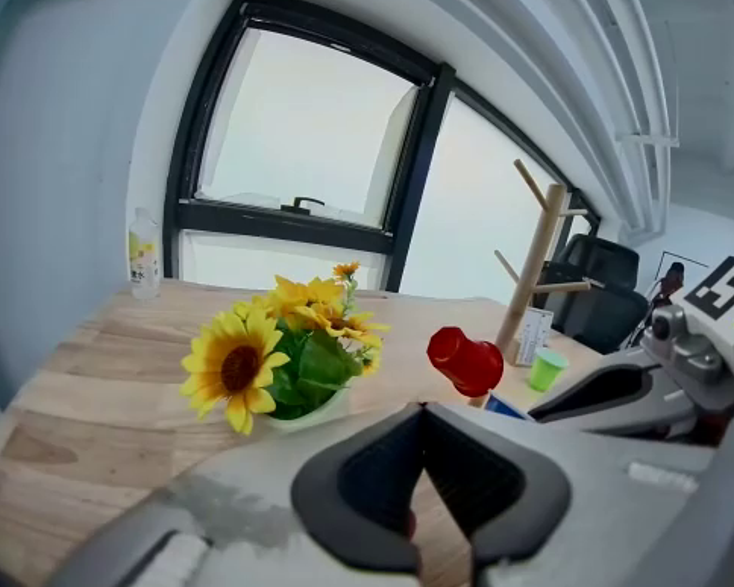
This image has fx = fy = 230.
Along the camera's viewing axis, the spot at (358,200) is 995 mm out.
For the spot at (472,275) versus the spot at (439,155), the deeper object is the spot at (472,275).
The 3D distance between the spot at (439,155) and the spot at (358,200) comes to 476 mm.
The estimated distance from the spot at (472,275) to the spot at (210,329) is 1431 mm.
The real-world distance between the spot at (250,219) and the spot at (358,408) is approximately 794 mm.
